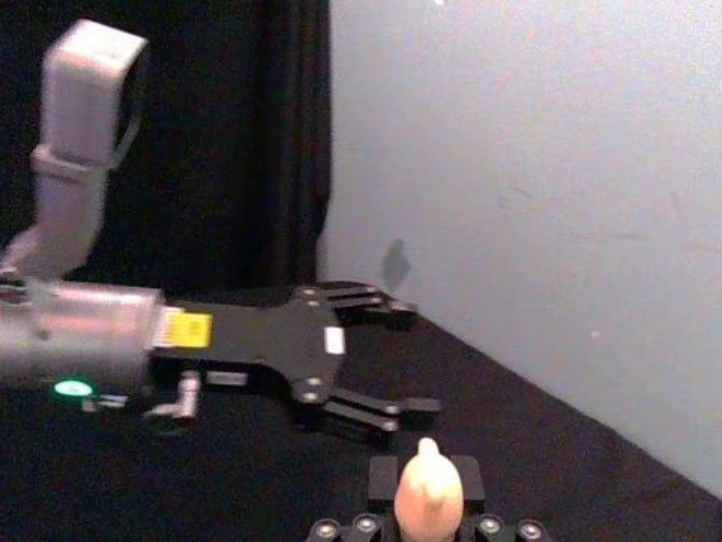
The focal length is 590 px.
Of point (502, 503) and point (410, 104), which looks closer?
point (502, 503)

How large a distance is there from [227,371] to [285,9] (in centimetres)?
71.8

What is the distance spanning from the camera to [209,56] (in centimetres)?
87.0

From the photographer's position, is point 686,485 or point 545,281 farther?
point 545,281

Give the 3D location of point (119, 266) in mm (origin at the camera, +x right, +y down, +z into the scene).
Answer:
(-358, -6, 899)

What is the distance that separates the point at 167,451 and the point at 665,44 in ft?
1.58

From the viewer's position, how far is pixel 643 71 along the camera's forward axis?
17.89 inches

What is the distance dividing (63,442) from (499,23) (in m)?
0.54

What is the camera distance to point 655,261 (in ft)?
1.50

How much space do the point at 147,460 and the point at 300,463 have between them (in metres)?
0.11

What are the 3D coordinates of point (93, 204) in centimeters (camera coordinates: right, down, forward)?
(-11.3, -2.8, 25.7)

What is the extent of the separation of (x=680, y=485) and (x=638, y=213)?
0.699 ft

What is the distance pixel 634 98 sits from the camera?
0.46 metres

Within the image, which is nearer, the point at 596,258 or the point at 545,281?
the point at 596,258

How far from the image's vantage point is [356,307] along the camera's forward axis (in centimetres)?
35.6

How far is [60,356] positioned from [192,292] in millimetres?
680

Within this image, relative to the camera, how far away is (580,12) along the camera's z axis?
0.50 m

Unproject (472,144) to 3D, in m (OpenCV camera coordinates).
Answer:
(0.122, -0.137, 0.641)

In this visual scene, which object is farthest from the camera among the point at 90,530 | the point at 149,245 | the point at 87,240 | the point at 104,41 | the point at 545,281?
the point at 149,245

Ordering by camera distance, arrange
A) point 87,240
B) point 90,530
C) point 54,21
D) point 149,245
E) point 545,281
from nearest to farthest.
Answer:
point 87,240 < point 90,530 < point 545,281 < point 54,21 < point 149,245

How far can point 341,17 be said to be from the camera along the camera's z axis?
0.87m

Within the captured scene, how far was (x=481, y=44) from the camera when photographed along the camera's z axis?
2.013 ft

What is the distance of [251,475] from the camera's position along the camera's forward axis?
42.0 centimetres
